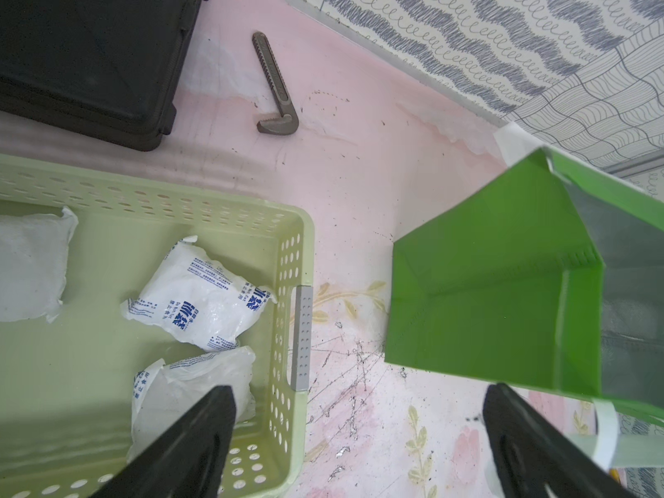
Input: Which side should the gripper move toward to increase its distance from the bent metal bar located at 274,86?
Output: right
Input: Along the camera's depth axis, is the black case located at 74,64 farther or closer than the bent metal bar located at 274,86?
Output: closer
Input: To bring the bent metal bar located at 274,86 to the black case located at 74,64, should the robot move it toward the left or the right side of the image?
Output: left
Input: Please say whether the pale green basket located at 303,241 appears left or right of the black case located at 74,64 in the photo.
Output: right
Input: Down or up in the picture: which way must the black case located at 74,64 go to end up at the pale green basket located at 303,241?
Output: down
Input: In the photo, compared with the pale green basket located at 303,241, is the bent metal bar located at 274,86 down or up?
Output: up
